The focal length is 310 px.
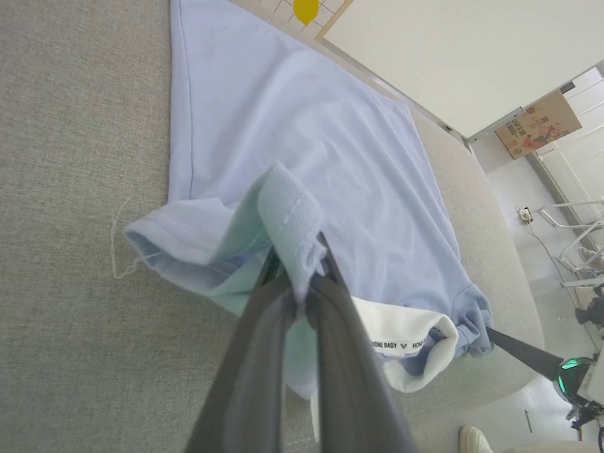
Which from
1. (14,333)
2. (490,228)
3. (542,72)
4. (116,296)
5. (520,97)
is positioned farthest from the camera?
(520,97)

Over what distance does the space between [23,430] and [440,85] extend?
1.65 m

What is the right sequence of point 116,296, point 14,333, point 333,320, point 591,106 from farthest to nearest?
point 591,106 → point 116,296 → point 14,333 → point 333,320

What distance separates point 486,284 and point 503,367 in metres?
0.12

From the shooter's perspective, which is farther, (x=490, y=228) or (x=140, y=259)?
(x=490, y=228)

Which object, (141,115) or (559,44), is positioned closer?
(141,115)

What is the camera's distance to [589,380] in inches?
12.06

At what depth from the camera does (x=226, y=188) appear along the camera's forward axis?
0.23m

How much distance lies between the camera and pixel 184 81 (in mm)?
243

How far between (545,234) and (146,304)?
282.9 cm

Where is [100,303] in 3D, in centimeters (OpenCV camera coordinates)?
(-11.5, 4.4, 16.9)

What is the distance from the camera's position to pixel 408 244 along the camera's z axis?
1.160ft

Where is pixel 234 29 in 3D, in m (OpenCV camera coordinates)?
(-0.073, -0.213, 0.318)

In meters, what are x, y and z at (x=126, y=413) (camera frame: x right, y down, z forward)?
(-0.098, 0.104, 0.165)

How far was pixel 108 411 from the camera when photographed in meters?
0.16

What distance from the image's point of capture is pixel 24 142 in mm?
165

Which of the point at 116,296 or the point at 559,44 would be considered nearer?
the point at 116,296

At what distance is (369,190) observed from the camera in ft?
1.12

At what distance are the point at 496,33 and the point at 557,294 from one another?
1.61 meters

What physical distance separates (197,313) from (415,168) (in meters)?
0.34

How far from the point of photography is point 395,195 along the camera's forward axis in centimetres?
37.4

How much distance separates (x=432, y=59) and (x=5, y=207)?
1.49 metres

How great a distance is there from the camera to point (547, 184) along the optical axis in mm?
2920
